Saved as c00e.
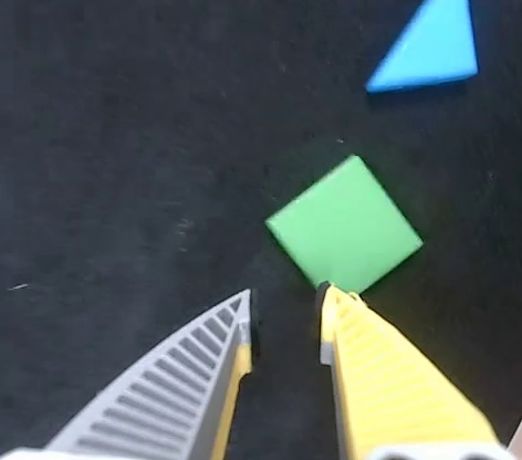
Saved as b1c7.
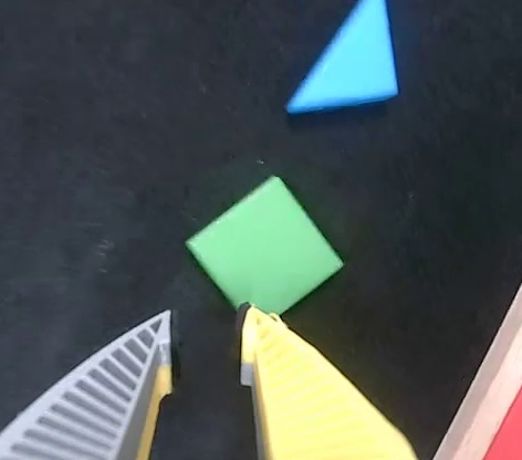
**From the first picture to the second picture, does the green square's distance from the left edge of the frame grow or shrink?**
shrink

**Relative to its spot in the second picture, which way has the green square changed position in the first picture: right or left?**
right

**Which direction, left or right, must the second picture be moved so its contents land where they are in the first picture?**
right

